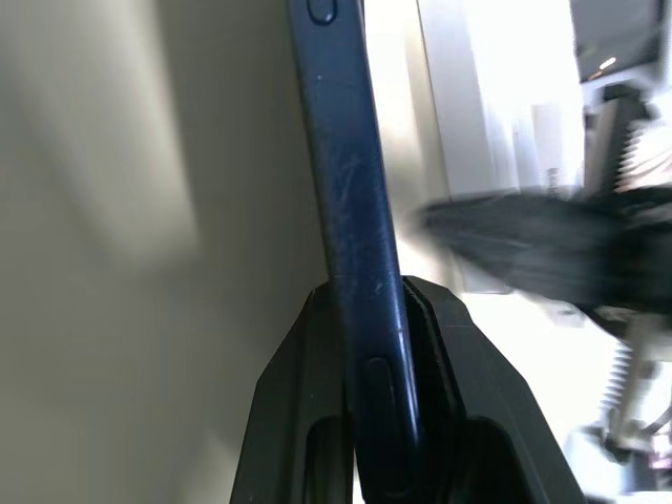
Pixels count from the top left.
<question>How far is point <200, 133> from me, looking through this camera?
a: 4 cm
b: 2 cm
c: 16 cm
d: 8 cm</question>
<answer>d</answer>
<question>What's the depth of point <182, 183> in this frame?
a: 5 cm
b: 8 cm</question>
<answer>b</answer>
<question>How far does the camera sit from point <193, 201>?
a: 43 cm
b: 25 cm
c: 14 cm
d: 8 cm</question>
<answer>d</answer>
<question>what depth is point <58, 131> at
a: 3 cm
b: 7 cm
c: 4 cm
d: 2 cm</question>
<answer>b</answer>
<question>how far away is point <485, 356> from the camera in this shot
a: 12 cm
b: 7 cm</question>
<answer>b</answer>
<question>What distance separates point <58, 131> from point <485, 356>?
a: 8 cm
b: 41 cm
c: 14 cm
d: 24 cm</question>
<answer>a</answer>
